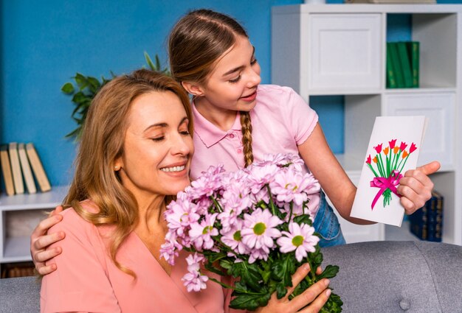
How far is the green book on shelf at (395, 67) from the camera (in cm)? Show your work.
Edge pixels: (390, 42), (398, 88)
Physical span ≈ 26.2 cm
Span in the image = √((398 − 390)² + (88 − 42)²) = 47 px
Focal length ≈ 670 px
Depth = focal length × physical span ÷ span in the image = 670 × 26.2 ÷ 47 = 373.5 cm
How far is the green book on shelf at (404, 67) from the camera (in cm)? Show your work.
Edge pixels: (400, 41), (409, 88)
Physical span ≈ 26.7 cm
Span in the image = √((409 − 400)² + (88 − 41)²) = 48 px
Depth = focal length × physical span ÷ span in the image = 670 × 26.7 ÷ 48 = 372.7 cm
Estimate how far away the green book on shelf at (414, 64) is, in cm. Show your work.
Edge pixels: (412, 41), (412, 87)
Physical span ≈ 26.4 cm
Span in the image = 87 − 41 = 46 px
Depth = focal length × physical span ÷ span in the image = 670 × 26.4 ÷ 46 = 384.5 cm
